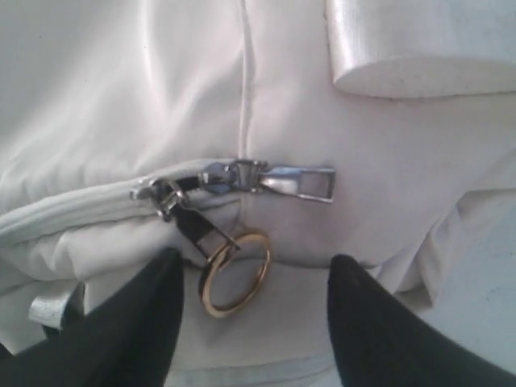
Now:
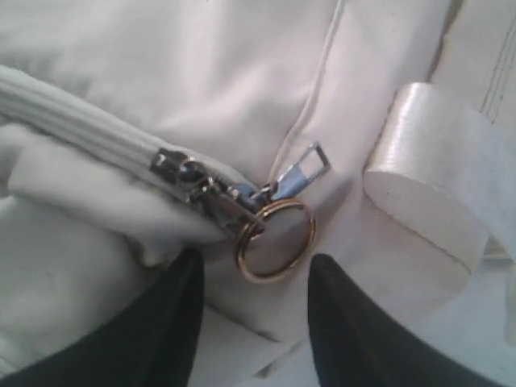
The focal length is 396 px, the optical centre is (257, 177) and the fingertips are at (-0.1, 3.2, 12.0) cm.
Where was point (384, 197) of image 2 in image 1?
[400, 85]
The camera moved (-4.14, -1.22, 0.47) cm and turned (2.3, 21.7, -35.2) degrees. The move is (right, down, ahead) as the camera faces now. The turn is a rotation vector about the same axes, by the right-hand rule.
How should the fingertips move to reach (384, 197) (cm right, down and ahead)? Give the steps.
Match in image 1: (400, 85)
Lens distortion: small
Corrected for the turn = (400, 85) rotated by (-2.3, -21.7, 35.2) degrees = (272, 155)
Shift in x = 272 − 384 = -112 px
Pixels from centre = 272 − 257 = 15 px
Depth = (focal length × move right − pixels from centre × move ahead) / shift = (396 × (-4.14) − 15 × 0.47) / (-112) = (-1639.44 − 7.05) / (-112) = -1646.49 / (-112) = 14.7 cm
Right of the camera = (x − centre x) × depth / focal length = (384 − 257) × 14.7 / 396 = 4.7 cm
Down from the camera = (y − centre y) × depth / focal length = (197 − 177) × 14.7 / 396 = 0.7 cm
From the fingertips = (right, down, depth) − fingertips = (4.7, 0.7, 14.7) − (-0.1, 3.2, 12.0) = (4.8, -2.5, 2.7) cm
Would closing now pinch that exact spot? no
